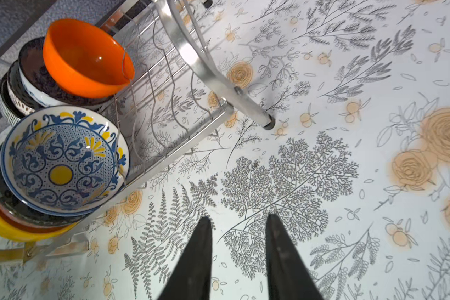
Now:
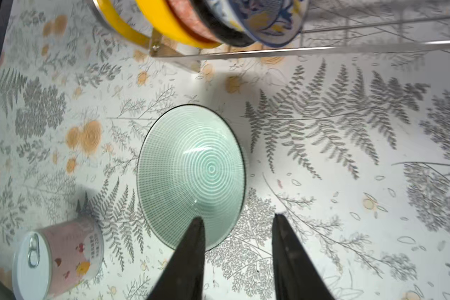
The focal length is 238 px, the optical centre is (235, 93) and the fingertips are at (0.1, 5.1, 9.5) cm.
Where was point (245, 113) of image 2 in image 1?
[125, 264]
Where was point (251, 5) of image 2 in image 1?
[93, 184]
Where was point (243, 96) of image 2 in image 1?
[121, 250]
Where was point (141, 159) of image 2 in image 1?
out of view
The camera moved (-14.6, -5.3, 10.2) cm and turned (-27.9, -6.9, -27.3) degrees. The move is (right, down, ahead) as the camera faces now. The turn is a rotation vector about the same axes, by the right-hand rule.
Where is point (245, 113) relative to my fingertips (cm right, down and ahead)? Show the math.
In image 1: (125, 264)
Lens distortion: small
With the camera's turn undone = (125, 264) rotated by (27.9, 6.9, 27.3) degrees = (141, 78)
Shift in x = 141 - 245 = -104 px
Pixels from centre = 141 - 235 = -94 px
Depth = (focal length · move right - pixels from centre · move ahead) / shift = (238 · (-14.6) - (-94) · 10.2) / (-104) = (-3474.8 - (-958.8)) / (-104) = -2516 / (-104) = 24.2 cm
Right of the camera = (x - centre x) · depth / focal length = (245 - 235) · 24.2 / 238 = 1.0 cm
Down from the camera = (y - centre y) · depth / focal length = (113 - 93) · 24.2 / 238 = 2.0 cm
Offset = (right, down, depth) - fingertips = (1.0, 2.0, 24.2) - (0.1, 5.1, 9.5) = (0.9, -3.1, 14.7) cm
Between the fingers? no
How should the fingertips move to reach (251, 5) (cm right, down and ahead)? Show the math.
In image 1: (93, 184)
Lens distortion: small
With the camera's turn undone = (93, 184) rotated by (27.9, 6.9, 27.3) degrees = (131, 3)
Shift in x = 131 - 251 = -120 px
Pixels from centre = 131 - 235 = -104 px
Depth = (focal length · move right - pixels from centre · move ahead) / shift = (238 · (-14.6) - (-104) · 10.2) / (-120) = (-3474.8 - (-1060.8)) / (-120) = -2414 / (-120) = 20.1 cm
Right of the camera ≈ 1.3 cm
Down from the camera ≈ -6.9 cm
Offset = (right, down, depth) - fingertips = (1.3, -6.9, 20.1) - (0.1, 5.1, 9.5) = (1.2, -12.0, 10.6) cm
Between the fingers? no
